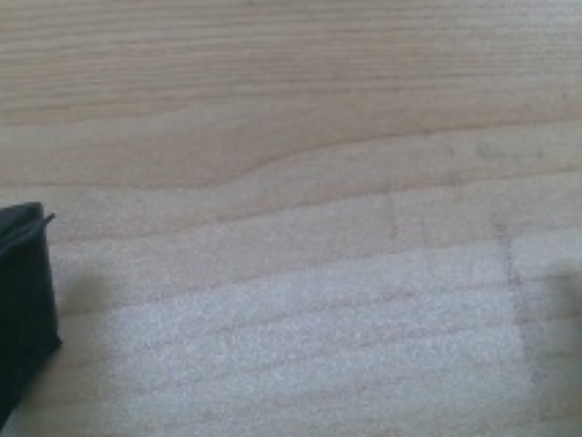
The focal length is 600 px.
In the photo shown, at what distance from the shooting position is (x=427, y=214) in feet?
0.363

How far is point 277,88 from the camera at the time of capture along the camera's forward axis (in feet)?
0.397

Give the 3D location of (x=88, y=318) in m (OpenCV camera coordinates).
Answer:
(-0.035, 0.017, 0.101)

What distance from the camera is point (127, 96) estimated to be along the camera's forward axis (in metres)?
0.120

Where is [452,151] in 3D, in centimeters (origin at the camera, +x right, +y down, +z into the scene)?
(3.1, -1.3, 11.6)

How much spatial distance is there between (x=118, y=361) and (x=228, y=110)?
0.052 m

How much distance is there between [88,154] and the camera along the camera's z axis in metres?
0.114

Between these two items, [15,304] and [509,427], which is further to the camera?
[509,427]

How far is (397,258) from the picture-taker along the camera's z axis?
0.351ft

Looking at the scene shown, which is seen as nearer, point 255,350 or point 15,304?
point 15,304

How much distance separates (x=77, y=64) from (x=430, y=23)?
76 mm

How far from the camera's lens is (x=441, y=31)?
12.8 cm

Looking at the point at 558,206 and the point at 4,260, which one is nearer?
the point at 4,260

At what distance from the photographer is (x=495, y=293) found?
10.5 cm

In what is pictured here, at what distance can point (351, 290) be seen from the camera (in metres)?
0.104

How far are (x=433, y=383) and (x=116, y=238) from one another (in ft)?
0.198

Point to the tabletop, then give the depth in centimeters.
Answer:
(269, 69), 12.3 centimeters

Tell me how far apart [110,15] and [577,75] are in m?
0.101
